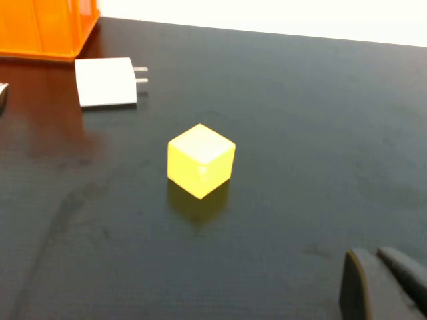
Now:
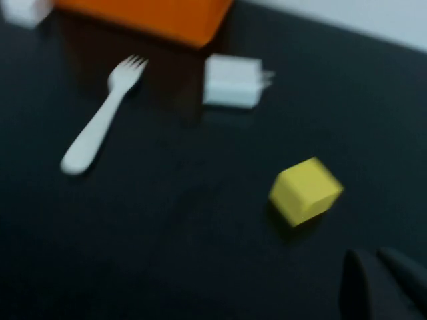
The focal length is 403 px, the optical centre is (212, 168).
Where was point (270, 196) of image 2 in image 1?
[168, 174]
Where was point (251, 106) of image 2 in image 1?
[133, 100]
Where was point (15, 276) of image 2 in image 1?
out of view
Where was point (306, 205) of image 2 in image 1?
[203, 167]
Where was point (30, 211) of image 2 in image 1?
out of view
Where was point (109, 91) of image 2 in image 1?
out of view
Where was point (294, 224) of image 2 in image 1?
[201, 196]
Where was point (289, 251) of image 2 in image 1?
[199, 222]
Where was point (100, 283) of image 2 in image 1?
out of view
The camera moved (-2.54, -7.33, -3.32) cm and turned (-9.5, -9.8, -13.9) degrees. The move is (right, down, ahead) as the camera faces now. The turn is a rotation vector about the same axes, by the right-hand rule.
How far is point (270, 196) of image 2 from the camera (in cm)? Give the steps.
Match in image 1: (168, 174)
Lens distortion: small
Without the rotation = (168, 174) rotated by (9.5, 9.8, 13.9) degrees = (245, 105)
Shift in y = 105 - 196 = -91 px
Pixels from centre = 105 - 168 = -63 px
Depth = (focal length * move down - pixels from centre * move ahead) / shift = (403 * (-7.33) - (-63) * (-3.32)) / (-91) = (-2953.99 - 209.16) / (-91) = -3163.15 / (-91) = 34.8 cm
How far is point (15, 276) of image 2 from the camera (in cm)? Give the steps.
Match in image 1: out of view, so can't triangulate
Depth by eye ~ 28.5 cm
